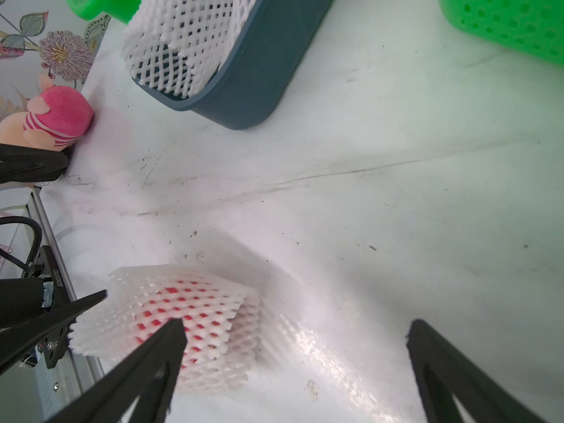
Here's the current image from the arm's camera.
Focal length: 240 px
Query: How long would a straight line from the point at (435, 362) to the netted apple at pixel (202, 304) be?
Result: 139 millimetres
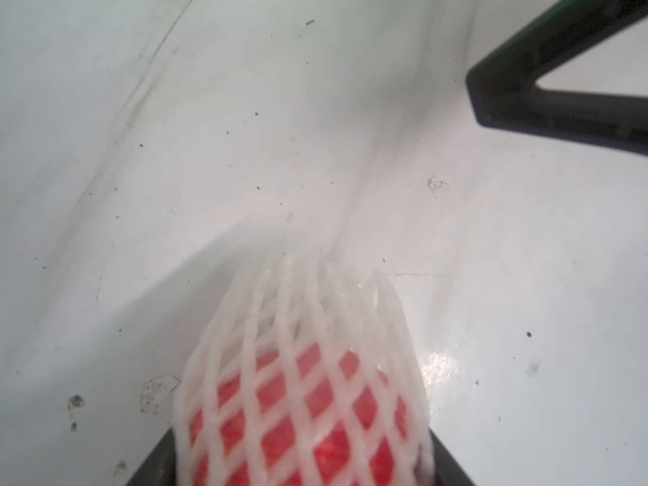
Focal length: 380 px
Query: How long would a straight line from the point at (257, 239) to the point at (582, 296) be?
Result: 155 millimetres
